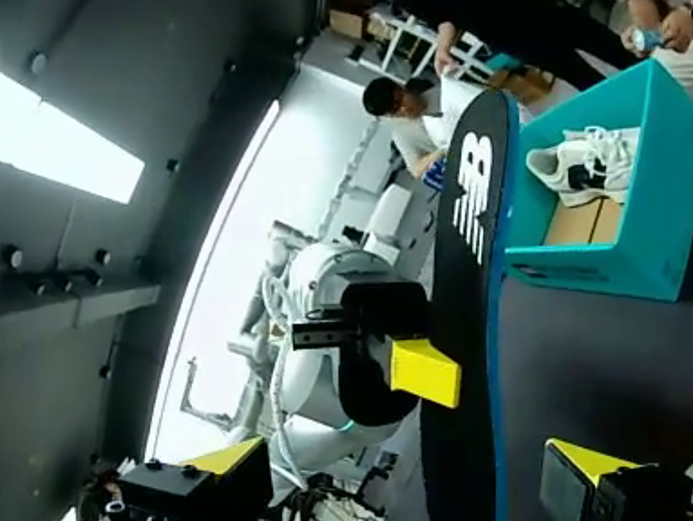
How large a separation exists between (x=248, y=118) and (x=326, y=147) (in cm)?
113.8

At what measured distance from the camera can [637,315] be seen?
0.383 metres

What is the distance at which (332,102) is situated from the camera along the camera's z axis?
473.4 centimetres

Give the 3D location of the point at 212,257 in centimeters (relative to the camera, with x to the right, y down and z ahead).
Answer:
(-172.2, -6.8, 467.9)

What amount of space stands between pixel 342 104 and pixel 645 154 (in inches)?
190.30

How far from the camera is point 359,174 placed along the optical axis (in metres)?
4.225

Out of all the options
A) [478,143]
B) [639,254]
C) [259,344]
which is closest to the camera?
[478,143]

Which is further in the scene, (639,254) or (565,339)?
(565,339)

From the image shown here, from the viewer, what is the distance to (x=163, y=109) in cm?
368.0

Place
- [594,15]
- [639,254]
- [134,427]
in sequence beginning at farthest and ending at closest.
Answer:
[134,427], [594,15], [639,254]

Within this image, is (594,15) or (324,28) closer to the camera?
(594,15)

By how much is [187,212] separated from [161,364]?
2027 mm

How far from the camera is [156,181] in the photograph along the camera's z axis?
422.5cm

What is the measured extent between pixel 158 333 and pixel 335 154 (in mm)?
3284

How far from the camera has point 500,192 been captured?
131mm

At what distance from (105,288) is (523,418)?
4.006 meters

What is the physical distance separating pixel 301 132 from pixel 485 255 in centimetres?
491.6

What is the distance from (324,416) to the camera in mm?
408

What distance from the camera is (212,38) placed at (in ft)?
12.331

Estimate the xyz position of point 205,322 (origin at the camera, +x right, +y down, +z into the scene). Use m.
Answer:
(-1.851, 0.754, 4.663)

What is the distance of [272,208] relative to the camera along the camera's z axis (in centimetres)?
469.0

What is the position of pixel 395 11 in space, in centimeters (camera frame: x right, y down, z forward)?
(37.7, -257.1, 328.2)
